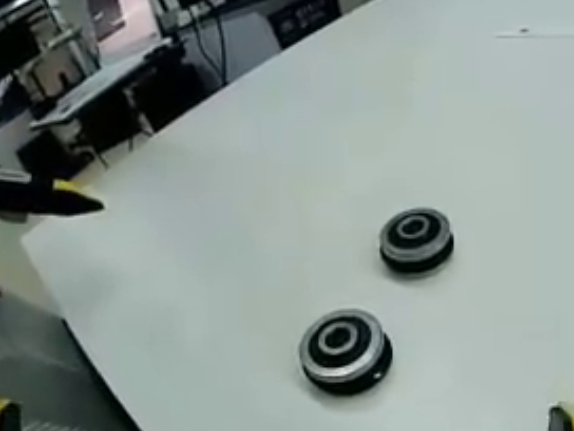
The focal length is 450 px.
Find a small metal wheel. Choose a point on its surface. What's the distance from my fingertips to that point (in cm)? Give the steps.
Where the fingertips would meet: pixel (287, 405), depth ≈ 12.5 cm
Small metal wheel: pixel (347, 349), depth ≈ 19.5 cm
Forward = object depth - fingertip depth = 19.5 - 12.5 = 7.0 cm
Right of the fingertips ≈ 2.9 cm
Down from the fingertips ≈ 0.6 cm
Distance = sqrt(forward^2 + right^2 + down^2) = sqrt(7.0^2 + 2.9^2 + 0.6^2) = 7.6 cm
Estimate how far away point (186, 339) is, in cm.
27.6
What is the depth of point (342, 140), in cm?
42.0
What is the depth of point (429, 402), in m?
0.175
